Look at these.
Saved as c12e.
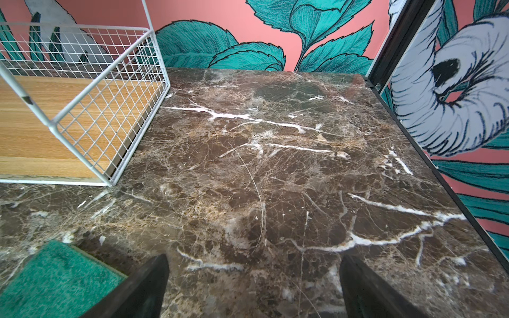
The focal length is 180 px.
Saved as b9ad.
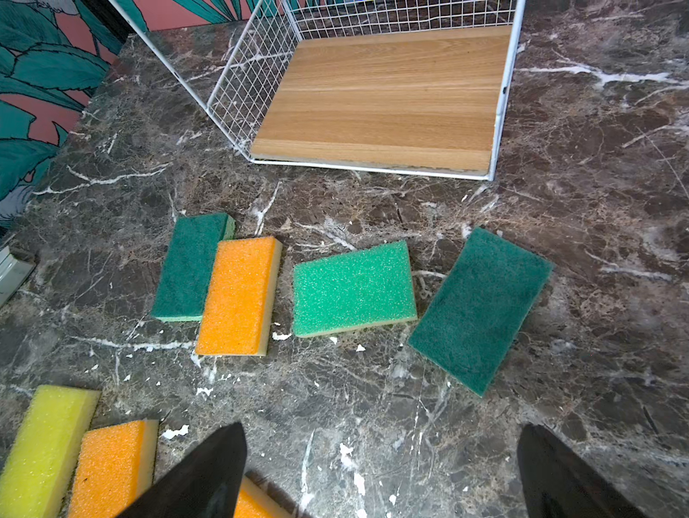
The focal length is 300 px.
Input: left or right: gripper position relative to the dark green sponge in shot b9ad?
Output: Left
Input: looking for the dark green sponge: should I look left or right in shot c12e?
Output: Left
